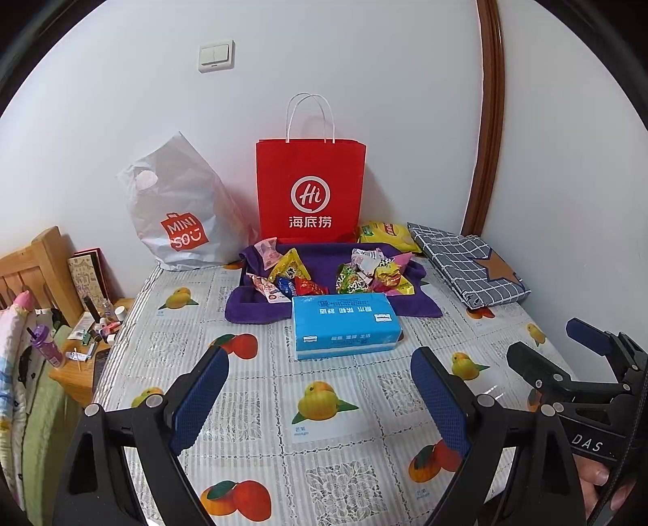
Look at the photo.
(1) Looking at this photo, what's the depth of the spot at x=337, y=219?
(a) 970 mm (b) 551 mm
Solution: (b) 551 mm
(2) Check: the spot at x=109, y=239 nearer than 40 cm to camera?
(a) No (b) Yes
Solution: (a) No
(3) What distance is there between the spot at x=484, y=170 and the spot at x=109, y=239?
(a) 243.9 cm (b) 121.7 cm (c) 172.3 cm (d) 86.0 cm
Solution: (b) 121.7 cm
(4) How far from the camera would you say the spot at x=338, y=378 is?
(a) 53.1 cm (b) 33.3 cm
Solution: (b) 33.3 cm
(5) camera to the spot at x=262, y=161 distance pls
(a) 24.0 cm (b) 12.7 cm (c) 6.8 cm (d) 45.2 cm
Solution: (d) 45.2 cm
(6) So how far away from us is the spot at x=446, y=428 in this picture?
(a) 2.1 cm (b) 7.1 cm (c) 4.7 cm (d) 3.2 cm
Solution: (b) 7.1 cm
